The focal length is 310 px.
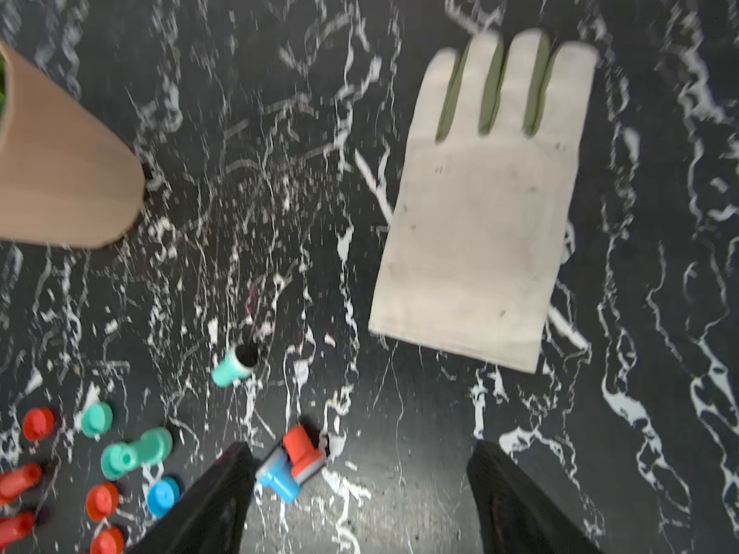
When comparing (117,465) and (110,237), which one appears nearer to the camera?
(117,465)

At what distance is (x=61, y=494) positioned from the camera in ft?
0.907

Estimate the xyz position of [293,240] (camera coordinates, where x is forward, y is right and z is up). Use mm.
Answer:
(278, -69, 30)

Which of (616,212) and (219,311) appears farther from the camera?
(219,311)

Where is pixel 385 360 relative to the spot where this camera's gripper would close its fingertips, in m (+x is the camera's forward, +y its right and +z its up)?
(0.154, 0.013, -0.011)

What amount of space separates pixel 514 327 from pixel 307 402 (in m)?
0.171

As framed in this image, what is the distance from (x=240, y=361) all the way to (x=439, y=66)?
288mm

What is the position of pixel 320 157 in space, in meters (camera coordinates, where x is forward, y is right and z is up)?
(0.288, -0.046, 0.103)

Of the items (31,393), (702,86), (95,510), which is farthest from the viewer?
(31,393)

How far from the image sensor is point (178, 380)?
0.902ft

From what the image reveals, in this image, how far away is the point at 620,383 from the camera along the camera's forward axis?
22.0cm

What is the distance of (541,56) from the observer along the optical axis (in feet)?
0.838

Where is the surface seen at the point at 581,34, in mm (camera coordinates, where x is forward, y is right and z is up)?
(265, 178, 190)

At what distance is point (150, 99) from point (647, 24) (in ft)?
1.536

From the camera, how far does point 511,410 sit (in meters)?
0.228

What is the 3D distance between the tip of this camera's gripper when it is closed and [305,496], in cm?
19.0

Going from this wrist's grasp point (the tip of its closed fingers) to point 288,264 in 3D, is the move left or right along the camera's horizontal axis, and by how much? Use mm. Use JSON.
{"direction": "left", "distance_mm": 72}

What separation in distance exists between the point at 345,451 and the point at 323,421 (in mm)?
28

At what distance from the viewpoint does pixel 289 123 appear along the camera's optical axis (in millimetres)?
299

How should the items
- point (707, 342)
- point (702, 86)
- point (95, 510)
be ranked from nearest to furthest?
point (707, 342) < point (702, 86) < point (95, 510)

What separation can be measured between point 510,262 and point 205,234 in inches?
10.66

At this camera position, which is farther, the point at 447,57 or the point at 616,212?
the point at 447,57

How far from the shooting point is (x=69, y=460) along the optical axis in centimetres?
28.0

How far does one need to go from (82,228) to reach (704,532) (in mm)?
505

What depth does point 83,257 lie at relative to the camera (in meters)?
0.313

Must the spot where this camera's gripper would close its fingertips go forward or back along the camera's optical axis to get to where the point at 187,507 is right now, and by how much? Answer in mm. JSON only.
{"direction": "back", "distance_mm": 27}

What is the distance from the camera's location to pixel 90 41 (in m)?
0.361
